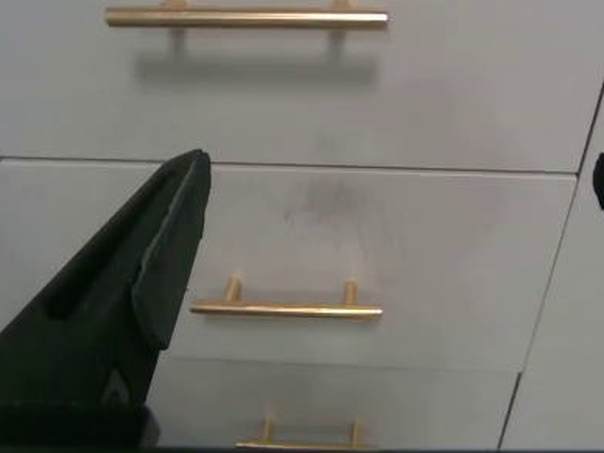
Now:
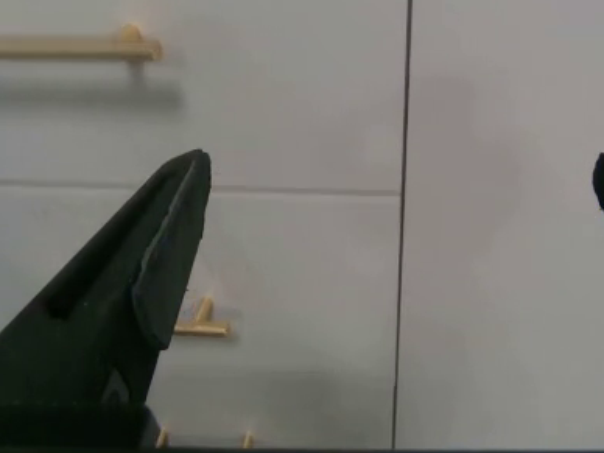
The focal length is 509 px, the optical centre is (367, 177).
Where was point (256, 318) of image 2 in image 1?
[397, 304]
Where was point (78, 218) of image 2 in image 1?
[239, 200]
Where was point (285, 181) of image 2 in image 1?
[462, 160]
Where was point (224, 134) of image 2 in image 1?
[412, 111]
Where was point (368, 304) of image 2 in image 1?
[514, 289]
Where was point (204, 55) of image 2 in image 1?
[413, 27]
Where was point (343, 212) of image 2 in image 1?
[511, 192]
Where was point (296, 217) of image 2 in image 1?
[463, 197]
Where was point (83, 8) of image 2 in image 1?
out of view
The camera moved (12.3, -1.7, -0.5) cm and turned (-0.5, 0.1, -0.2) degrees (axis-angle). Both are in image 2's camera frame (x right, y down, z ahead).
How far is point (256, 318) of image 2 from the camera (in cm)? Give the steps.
In image 1: (397, 304)
Lens distortion: small
Corrected for the turn = (397, 304) rotated by (0.5, -0.1, 0.2) degrees = (396, 299)
Parallax in x = 396 - 256 = 140 px
Pixels from centre = 396 - 367 = 29 px
Depth = (focal length * move right - pixels from centre * move ahead) / parallax = (509 * 12.3 - 29 * (-0.5)) / 140 = (6260.7 - (-14.5)) / 140 = 6275.2 / 140 = 44.8 cm
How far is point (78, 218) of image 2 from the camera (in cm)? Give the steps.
In image 1: (239, 200)
Lens distortion: small
Corrected for the turn = (239, 200) rotated by (0.5, -0.1, 0.2) degrees = (238, 195)
Parallax in x = 238 - 78 = 160 px
Pixels from centre = 238 - 367 = -129 px
Depth = (focal length * move right - pixels from centre * move ahead) / parallax = (509 * 12.3 - (-129) * (-0.5)) / 160 = (6260.7 - 64.5) / 160 = 6196.2 / 160 = 38.7 cm
